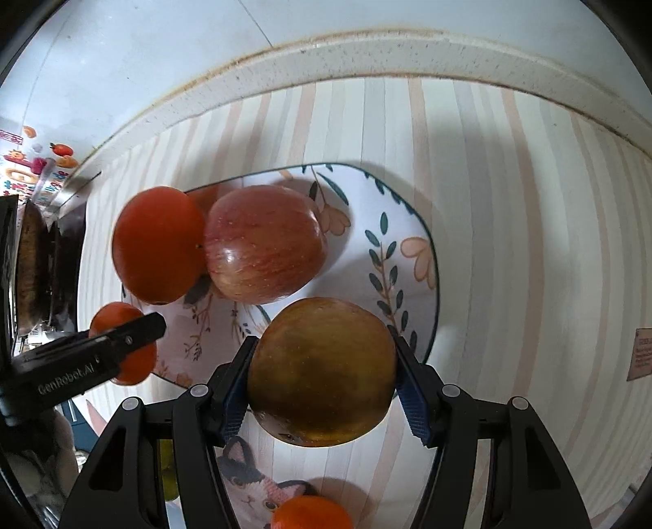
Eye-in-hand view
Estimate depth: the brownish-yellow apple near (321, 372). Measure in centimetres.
7.3 cm.
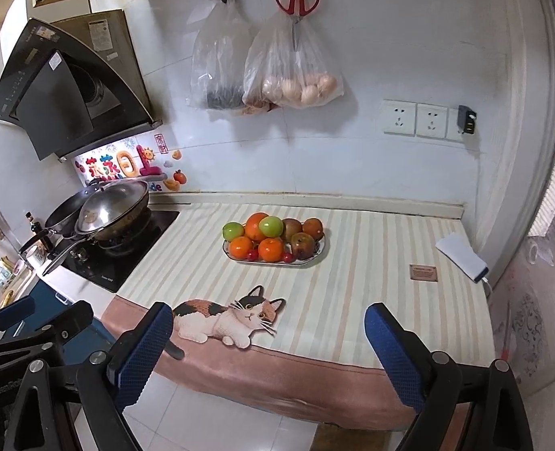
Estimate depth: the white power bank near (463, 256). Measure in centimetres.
51.9 cm.
